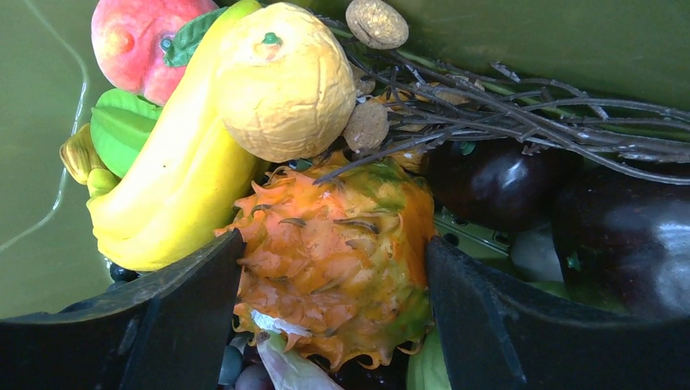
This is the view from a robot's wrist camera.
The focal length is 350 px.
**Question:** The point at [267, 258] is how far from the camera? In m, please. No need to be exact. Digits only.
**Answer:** 0.12

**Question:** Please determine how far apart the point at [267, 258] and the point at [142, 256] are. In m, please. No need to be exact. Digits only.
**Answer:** 0.09

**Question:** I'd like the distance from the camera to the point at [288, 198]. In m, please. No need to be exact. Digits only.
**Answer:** 0.13

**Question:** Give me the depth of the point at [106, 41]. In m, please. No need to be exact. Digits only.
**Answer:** 0.18

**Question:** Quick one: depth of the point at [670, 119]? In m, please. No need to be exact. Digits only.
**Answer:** 0.10

